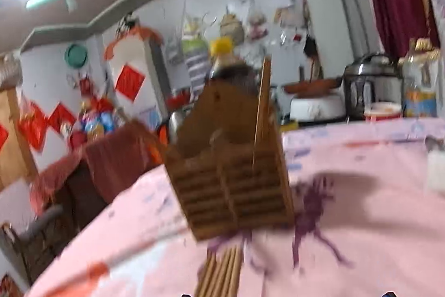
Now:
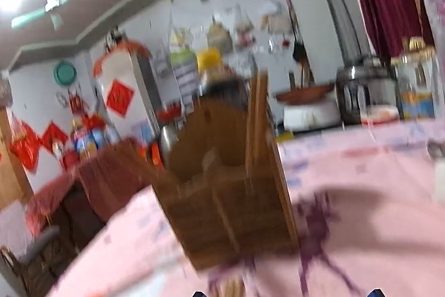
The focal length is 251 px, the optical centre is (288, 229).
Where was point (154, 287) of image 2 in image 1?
[154, 254]
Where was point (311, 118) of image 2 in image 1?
[317, 110]
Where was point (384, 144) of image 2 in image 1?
[385, 138]
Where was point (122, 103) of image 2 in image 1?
[132, 88]
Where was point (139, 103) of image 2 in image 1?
[149, 89]
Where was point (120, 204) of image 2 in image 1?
[125, 185]
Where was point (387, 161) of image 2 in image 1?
[385, 152]
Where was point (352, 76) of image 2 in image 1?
[358, 72]
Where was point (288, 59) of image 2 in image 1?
[299, 53]
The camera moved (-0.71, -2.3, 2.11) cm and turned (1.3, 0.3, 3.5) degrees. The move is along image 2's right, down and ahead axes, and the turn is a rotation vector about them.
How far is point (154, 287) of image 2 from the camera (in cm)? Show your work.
Match in image 1: (154, 254)
Lens distortion: too large to triangulate
Depth by eye ≈ 30.6 cm
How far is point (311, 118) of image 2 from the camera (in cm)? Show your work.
Match in image 1: (317, 110)
Lens distortion: too large to triangulate
Depth by eye ≈ 83.5 cm
